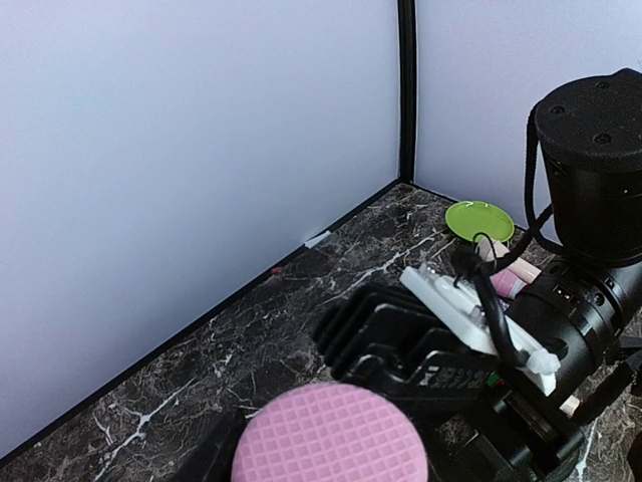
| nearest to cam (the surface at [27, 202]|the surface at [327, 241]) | The surface at [27, 202]. |
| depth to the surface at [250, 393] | 446 millimeters. |
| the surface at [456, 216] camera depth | 687 millimeters. |
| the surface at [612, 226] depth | 95 millimeters. |
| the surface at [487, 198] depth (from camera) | 758 millimeters. |
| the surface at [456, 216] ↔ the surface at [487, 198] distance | 146 millimeters. |
